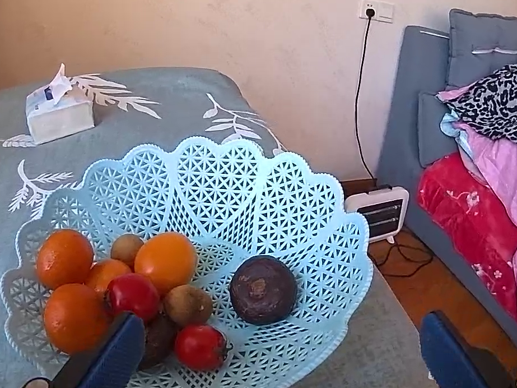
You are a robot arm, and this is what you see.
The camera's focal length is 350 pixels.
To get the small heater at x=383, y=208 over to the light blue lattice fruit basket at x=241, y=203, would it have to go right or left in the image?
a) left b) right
a
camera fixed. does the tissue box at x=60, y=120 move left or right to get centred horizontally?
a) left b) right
b
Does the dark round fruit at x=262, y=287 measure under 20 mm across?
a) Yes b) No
b
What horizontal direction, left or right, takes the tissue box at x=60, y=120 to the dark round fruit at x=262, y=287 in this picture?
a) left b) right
b
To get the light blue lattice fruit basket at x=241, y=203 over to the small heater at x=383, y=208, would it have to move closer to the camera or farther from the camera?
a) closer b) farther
b
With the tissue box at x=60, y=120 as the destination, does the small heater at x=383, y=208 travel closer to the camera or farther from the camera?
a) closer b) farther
a
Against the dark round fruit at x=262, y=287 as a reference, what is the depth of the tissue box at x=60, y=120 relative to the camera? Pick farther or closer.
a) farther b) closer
a
